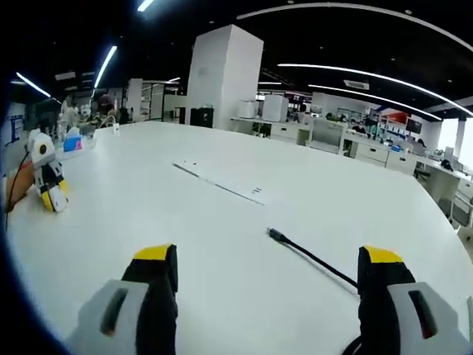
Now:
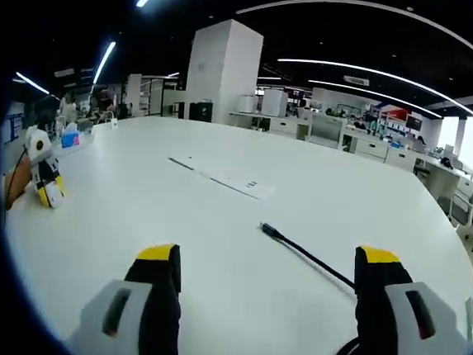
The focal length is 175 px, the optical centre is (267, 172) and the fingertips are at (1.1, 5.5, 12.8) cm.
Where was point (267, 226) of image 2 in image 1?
[274, 231]
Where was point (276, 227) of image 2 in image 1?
[282, 232]
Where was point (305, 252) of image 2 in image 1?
[313, 255]
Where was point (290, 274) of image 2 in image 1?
[297, 277]
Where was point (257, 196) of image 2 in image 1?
[263, 202]
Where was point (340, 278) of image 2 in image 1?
[346, 280]
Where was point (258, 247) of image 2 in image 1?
[263, 251]
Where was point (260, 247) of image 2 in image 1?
[265, 251]
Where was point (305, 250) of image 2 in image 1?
[312, 254]
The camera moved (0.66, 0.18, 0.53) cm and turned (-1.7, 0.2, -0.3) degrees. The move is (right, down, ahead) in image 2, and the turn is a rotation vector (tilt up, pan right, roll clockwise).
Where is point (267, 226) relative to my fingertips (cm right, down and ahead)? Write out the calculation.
In image 1: (274, 231)
Lens distortion: small
With the camera's turn undone = (274, 231) rotated by (1.7, -0.2, 0.3) degrees = (273, 225)
Parallax in x = 273 - 267 = 6 px, too small to triangulate
Estimated depth: about 21.1 cm
Right of the camera: about -0.1 cm
Down from the camera: about 6.7 cm
Offset = (right, down, depth) - fingertips = (-0.1, 6.7, 21.1) - (1.1, 5.5, 12.8) = (-1.2, 1.2, 8.3) cm
Between the fingers? no
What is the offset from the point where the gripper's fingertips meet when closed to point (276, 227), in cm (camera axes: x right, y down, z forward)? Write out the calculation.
In image 1: (282, 232)
Lens distortion: small
With the camera's turn undone = (282, 232) rotated by (1.7, -0.2, 0.3) degrees = (281, 226)
Parallax in x = 281 - 276 = 5 px, too small to triangulate
Estimated depth: about 22.4 cm
Right of the camera: about 1.1 cm
Down from the camera: about 7.2 cm
Offset = (right, down, depth) - fingertips = (1.1, 7.2, 22.4) - (1.1, 5.5, 12.8) = (0.0, 1.7, 9.6) cm
Between the fingers? no
